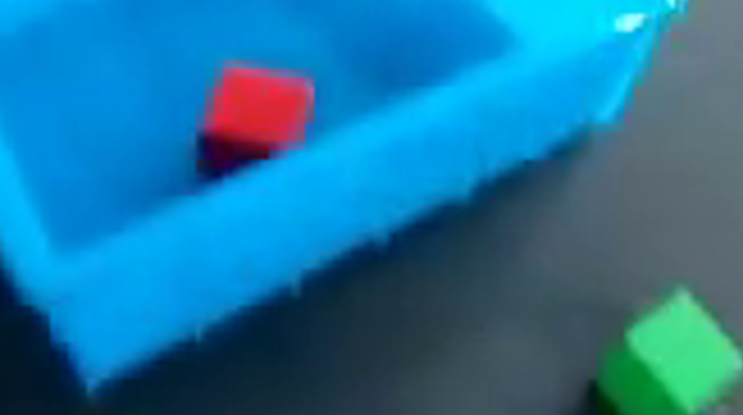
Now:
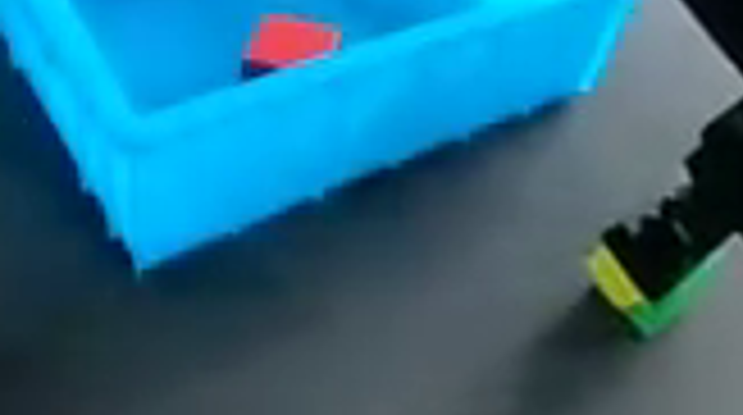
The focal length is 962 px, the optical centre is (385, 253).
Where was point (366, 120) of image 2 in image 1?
[345, 206]
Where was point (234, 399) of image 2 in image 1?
out of view
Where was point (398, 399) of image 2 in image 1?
out of view
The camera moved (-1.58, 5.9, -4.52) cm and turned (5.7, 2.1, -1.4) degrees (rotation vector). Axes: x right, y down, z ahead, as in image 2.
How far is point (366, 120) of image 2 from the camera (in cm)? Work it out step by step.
In image 1: (345, 206)
Lens distortion: small
Without the rotation = (345, 206) rotated by (-5.7, -2.1, 1.4) degrees = (310, 300)
Parallax in y = 300 - 120 = 180 px
Pixels from centre = 300 - 253 = 47 px
Depth = (focal length * move down - pixels from centre * move ahead) / parallax = (962 * 5.9 - 47 * (-4.52)) / 180 = (5675.8 - (-212.44)) / 180 = 5888.24 / 180 = 32.7 cm
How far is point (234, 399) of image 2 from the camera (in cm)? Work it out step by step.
In image 1: out of view, so can't triangulate
Depth ~ 29.1 cm
